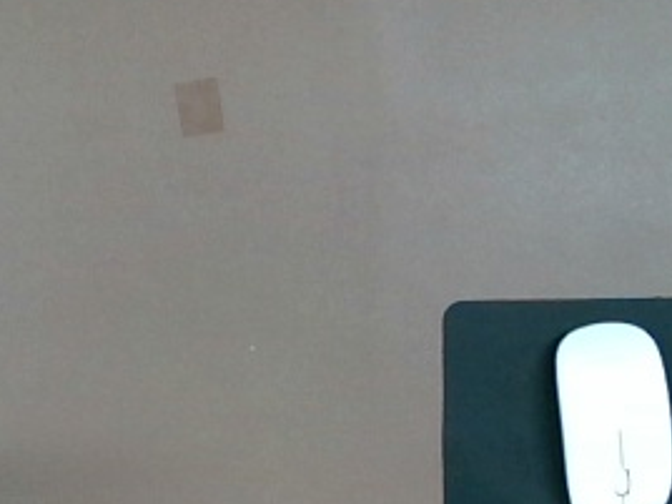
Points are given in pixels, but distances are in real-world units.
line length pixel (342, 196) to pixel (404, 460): 15 cm
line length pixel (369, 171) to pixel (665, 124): 16 cm
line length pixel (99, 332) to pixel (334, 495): 16 cm
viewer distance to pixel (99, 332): 54 cm
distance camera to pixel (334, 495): 55 cm
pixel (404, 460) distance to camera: 55 cm
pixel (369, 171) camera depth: 55 cm
